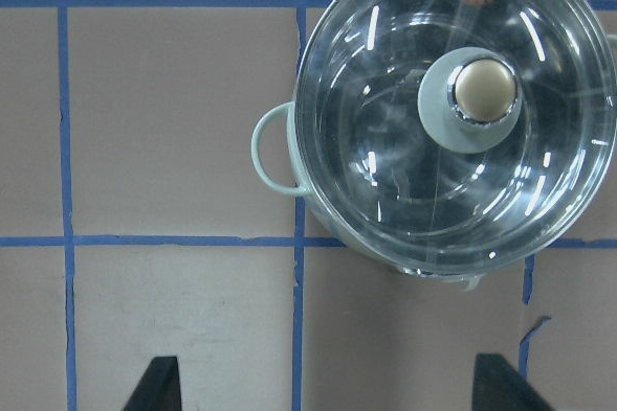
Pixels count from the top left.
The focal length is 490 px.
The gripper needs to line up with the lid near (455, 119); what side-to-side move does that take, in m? 0.089 m to the right
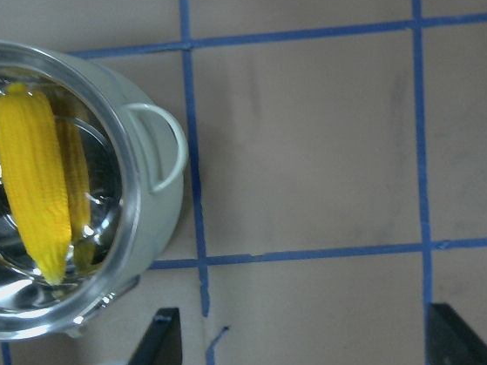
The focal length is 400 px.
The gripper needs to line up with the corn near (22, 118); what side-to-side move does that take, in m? 0.231 m to the left
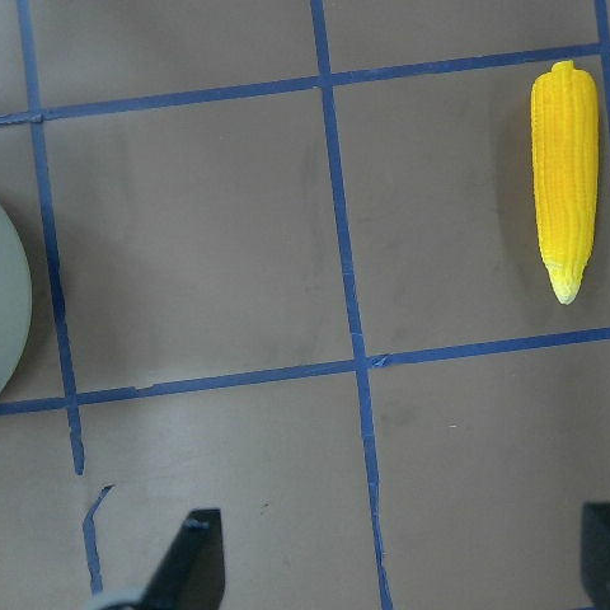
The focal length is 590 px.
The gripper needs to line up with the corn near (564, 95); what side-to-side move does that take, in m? 0.144 m to the right
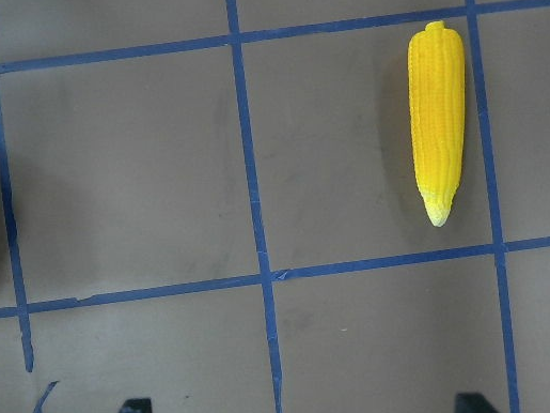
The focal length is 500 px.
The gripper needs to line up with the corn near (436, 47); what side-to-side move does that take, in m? 0.140 m to the right
